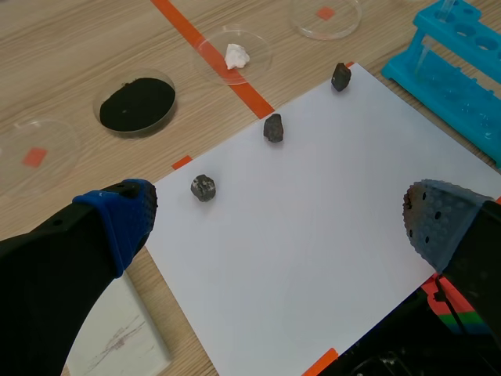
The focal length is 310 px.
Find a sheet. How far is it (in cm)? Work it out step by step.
Location: (313, 235)
Endpoints: (281, 143), (384, 315)
Apparent size = √((384 - 281)² + (315 - 143)²) = 200 px
Actual size ≈ 17.5 cm
Depth = focal length × actual size / apparent size = 310 × 17.5 / 200 = 27.1 cm
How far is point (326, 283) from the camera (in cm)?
24.5
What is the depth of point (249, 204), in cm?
27.7
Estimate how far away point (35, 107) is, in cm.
33.9
